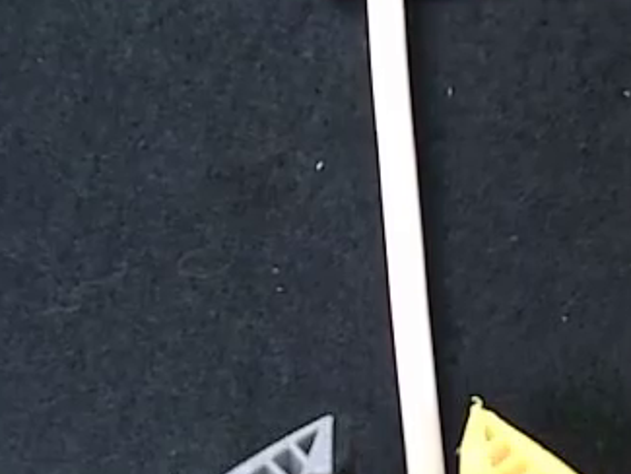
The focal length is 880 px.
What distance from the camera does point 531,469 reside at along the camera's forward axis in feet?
0.358

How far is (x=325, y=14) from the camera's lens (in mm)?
153

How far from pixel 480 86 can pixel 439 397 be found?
5.1 centimetres

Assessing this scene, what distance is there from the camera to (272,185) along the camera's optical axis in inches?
5.87

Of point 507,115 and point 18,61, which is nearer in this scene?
point 507,115

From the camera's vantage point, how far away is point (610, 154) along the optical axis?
0.452 ft

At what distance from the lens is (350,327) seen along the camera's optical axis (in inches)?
5.57

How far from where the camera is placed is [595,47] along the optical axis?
14.2 cm

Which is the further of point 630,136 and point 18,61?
point 18,61

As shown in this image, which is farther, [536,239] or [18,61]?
[18,61]

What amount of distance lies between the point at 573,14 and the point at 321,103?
0.043m

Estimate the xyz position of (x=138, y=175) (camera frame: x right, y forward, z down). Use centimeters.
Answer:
(-3.0, 15.5, -1.0)

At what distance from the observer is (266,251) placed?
0.147 meters

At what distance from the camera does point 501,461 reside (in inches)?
4.42

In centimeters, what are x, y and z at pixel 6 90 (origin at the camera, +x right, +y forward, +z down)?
(-5.4, 16.3, -2.5)

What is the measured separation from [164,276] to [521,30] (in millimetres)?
72

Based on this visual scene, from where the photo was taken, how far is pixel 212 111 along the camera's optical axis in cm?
15.4

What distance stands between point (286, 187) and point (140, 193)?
25 mm

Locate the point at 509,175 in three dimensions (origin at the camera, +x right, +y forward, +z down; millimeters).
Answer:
(31, 141, -10)

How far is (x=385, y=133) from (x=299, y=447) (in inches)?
2.10

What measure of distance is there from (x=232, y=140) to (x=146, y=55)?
22 millimetres
